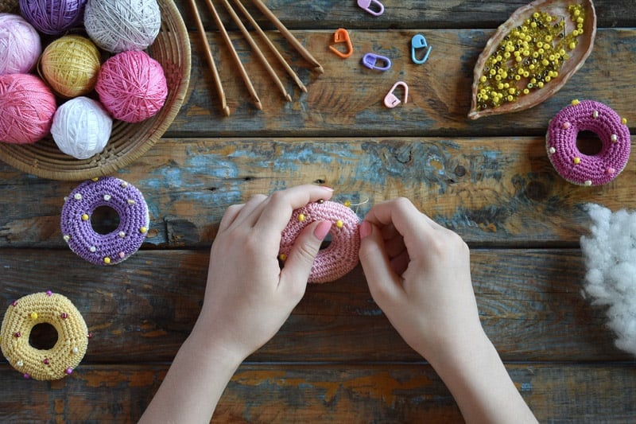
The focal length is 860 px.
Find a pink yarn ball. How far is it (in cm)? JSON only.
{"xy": [132, 86], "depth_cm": 66.3}
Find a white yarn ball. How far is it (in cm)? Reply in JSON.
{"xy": [81, 127], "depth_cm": 66.3}
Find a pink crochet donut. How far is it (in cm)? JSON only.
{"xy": [583, 161], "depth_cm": 69.7}
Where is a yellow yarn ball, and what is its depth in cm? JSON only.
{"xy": [71, 65], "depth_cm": 66.8}
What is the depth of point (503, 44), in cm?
71.3
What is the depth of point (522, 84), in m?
0.714
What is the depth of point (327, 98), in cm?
72.1
